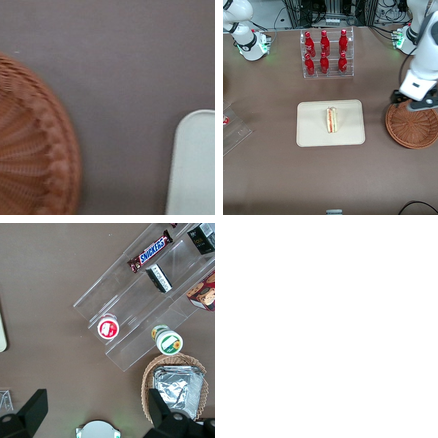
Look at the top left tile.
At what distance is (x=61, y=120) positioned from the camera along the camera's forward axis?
45.3 cm

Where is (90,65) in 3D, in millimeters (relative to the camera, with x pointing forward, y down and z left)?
(514, -52, 23)

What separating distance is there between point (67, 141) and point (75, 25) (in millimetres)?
155

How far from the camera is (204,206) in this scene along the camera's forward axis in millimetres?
524

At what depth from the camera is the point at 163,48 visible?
0.521 metres

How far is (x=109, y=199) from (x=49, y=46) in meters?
0.212

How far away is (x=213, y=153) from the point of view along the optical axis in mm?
524

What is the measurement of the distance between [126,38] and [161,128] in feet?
0.399

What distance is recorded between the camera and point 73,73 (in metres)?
0.512

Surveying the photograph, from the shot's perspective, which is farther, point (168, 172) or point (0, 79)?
point (168, 172)

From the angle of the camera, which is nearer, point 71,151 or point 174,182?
point 71,151

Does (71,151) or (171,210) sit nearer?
(71,151)

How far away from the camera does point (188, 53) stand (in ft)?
1.715

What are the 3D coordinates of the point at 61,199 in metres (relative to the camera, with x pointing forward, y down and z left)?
(0.466, 0.110, 0.055)

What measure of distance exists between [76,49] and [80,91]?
5.4 cm

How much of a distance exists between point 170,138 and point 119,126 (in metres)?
0.066

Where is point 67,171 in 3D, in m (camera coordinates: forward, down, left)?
(0.459, 0.074, 0.047)

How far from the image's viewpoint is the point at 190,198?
20.56 inches

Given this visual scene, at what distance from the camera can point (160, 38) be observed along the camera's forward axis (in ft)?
1.707

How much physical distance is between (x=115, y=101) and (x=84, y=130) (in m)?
0.054

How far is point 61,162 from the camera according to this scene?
47.4 cm
